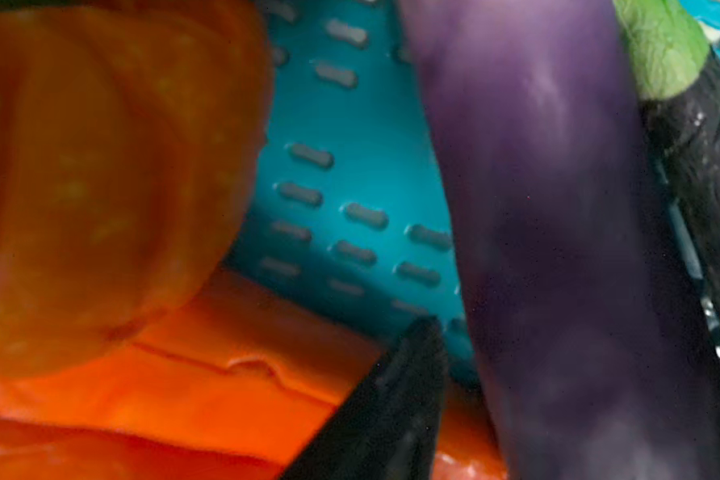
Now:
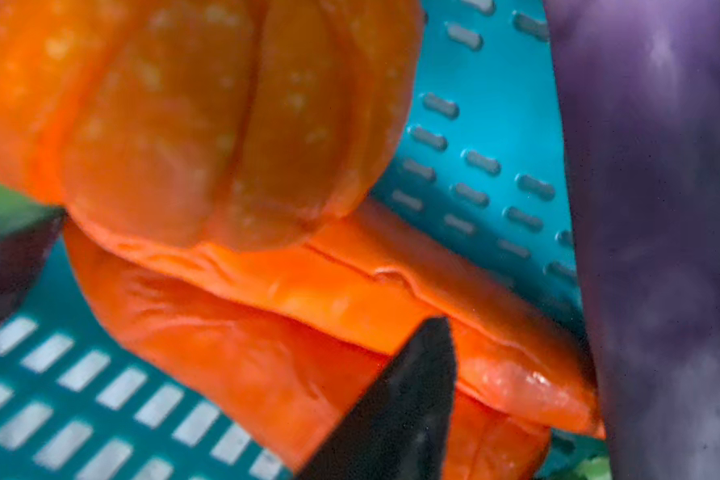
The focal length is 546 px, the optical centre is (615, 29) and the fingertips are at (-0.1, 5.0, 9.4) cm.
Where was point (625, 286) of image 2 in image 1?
[521, 354]
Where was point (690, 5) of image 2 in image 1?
[573, 31]
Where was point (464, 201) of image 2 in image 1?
[347, 261]
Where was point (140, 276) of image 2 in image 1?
out of view
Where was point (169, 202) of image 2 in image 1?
out of view
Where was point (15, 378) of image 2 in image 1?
out of view
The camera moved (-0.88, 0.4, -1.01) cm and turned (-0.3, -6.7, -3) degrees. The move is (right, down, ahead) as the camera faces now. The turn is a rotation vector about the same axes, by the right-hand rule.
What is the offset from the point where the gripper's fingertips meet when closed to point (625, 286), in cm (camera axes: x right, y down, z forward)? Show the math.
In image 1: (521, 354)
Lens distortion: small
Without the rotation = (521, 354) rotated by (0.3, 6.7, 3) degrees = (569, 342)
Parallax in x = 569 − 625 = -56 px
Pixels from centre = 569 − 615 = -46 px
Depth = (focal length × move right − pixels from centre × move ahead) / parallax = (546 × (-0.88) − (-46) × (-1.01)) / (-56) = (-480.48 − 46.46) / (-56) = -526.94 / (-56) = 9.4 cm
Right of the camera ≈ 0.2 cm
Down from the camera ≈ 4.1 cm
From the fingertips = (right, down, depth) − fingertips = (0.2, 4.1, 9.4) − (-0.1, 5.0, 9.4) = (0.3, -0.9, 0.0) cm
Between the fingers? yes
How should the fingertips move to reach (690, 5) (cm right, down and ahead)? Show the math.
In image 1: (573, 31)
Lens distortion: small
Without the rotation = (573, 31) rotated by (0.3, 6.7, 3) degrees = (637, 28)
Parallax in x = 637 − 690 = -53 px
Pixels from centre = 637 − 615 = 22 px
Depth = (focal length × move right − pixels from centre × move ahead) / parallax = (546 × (-0.88) − 22 × (-1.01)) / (-53) = (-480.48 − (-22.22)) / (-53) = -458.26 / (-53) = 8.6 cm
Right of the camera = (x − centre x) × depth / focal length = (690 − 615) × 8.6 / 546 = 1.2 cm
Down from the camera = (y − centre y) × depth / focal length = (5 − 29) × 8.6 / 546 = -0.4 cm
From the fingertips = (right, down, depth) − fingertips = (1.2, -0.4, 8.6) − (-0.1, 5.0, 9.4) = (1.3, -5.4, -0.8) cm
Between the fingers? no
